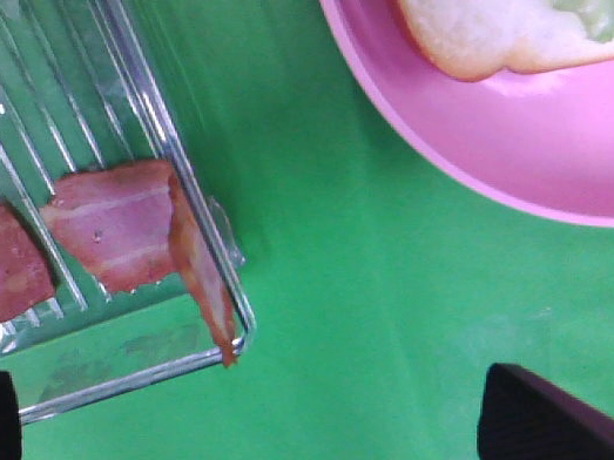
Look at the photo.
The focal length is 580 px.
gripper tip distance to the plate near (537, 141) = 14.5cm
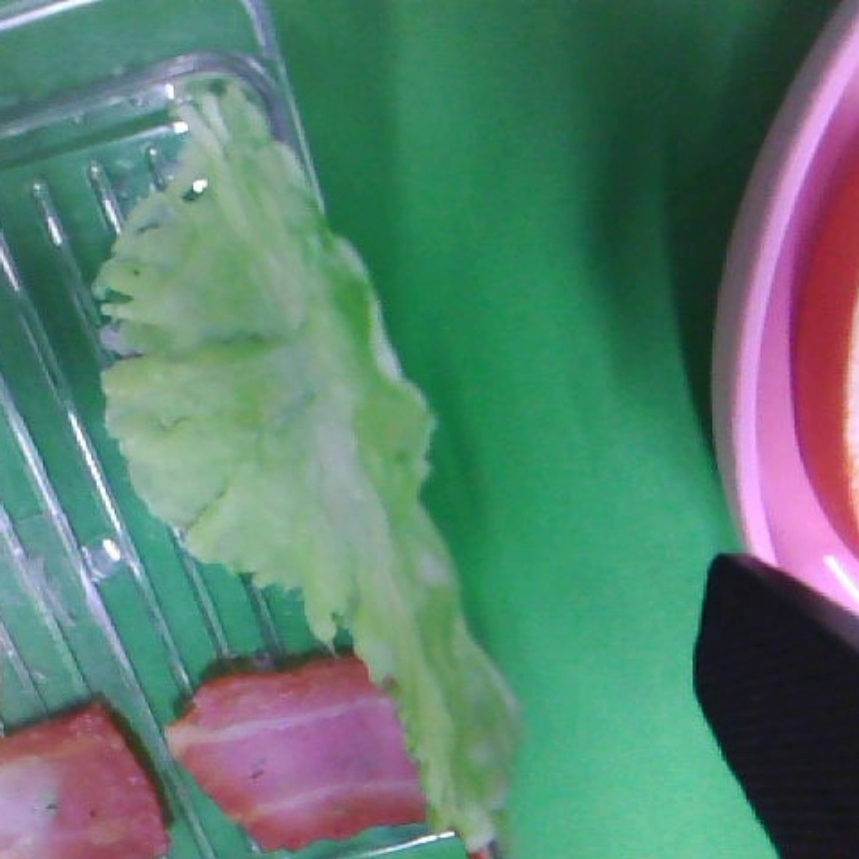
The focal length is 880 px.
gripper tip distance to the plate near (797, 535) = 10.1cm
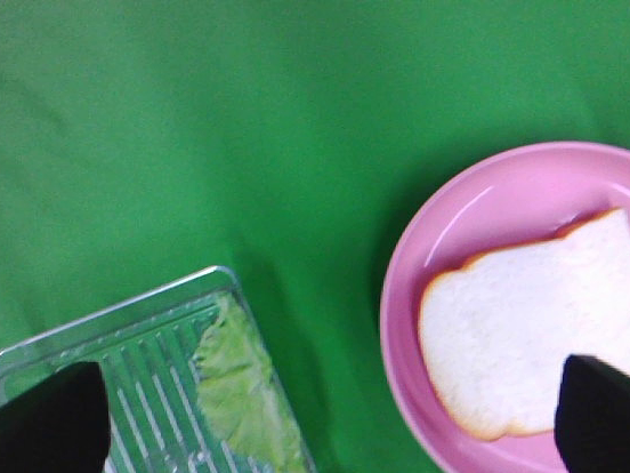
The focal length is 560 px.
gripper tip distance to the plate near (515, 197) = 24.1cm
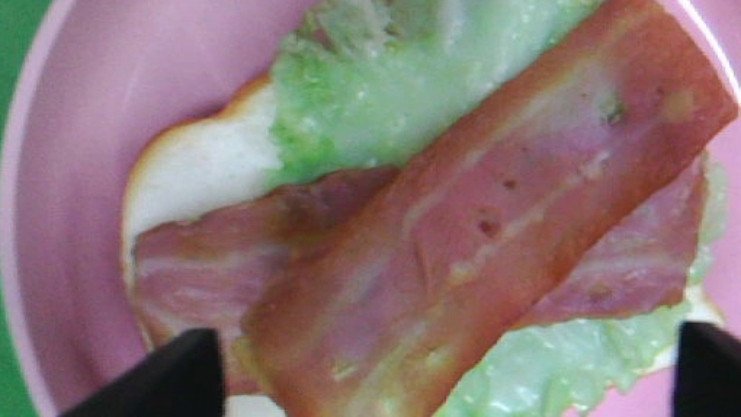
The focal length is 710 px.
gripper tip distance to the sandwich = 3.4cm
